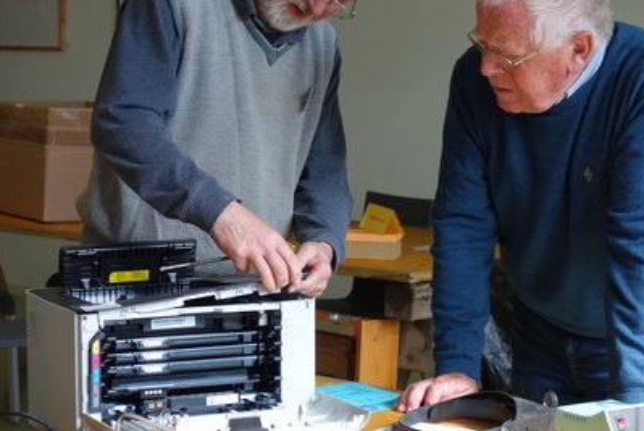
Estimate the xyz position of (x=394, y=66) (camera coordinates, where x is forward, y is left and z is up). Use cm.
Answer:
(562, -32, 65)

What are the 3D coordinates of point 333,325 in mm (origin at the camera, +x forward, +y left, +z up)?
(3620, -32, -309)

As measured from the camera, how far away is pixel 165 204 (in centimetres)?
188

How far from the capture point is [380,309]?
4107 mm

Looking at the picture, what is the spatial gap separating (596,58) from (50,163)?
2.69 meters

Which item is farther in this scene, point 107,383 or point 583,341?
point 583,341

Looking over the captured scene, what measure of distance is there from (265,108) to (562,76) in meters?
0.52

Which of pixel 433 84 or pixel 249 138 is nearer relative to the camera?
pixel 249 138

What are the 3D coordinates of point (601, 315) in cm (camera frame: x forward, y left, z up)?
(193, -42, -15)

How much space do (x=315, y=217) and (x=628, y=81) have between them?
577 millimetres

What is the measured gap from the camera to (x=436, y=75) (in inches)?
216

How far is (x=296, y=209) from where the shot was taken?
221 cm

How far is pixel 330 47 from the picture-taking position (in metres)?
2.21

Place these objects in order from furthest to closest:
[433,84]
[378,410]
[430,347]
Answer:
[433,84], [430,347], [378,410]

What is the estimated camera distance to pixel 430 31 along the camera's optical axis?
550 cm

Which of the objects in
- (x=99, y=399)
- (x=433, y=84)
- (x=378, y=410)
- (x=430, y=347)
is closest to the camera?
(x=99, y=399)

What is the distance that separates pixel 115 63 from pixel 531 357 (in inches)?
32.2

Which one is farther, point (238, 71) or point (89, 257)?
point (238, 71)

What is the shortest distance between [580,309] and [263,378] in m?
0.51

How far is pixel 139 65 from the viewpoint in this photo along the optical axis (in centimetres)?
198

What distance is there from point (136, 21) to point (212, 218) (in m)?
0.39

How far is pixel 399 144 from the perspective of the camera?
5.64m

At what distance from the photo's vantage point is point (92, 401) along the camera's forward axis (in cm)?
163
